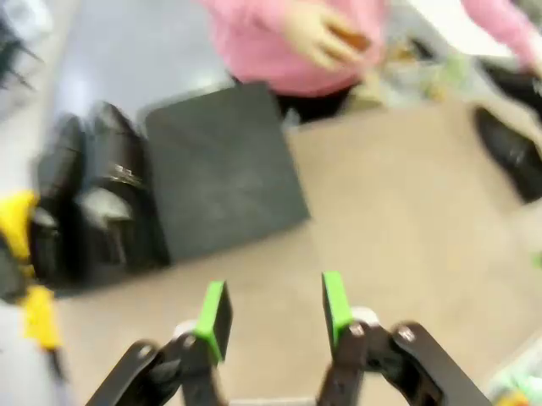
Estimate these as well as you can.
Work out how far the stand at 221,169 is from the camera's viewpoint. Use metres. About 0.443 metres from the camera.
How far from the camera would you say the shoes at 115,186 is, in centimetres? I'd estimate 34.2 centimetres.
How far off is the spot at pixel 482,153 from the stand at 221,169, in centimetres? I'd say 55.3 centimetres.
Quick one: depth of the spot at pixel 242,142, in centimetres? Approximately 45.1 centimetres.
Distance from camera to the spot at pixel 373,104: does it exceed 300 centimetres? No
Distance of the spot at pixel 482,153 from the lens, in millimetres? Around 559 millimetres.
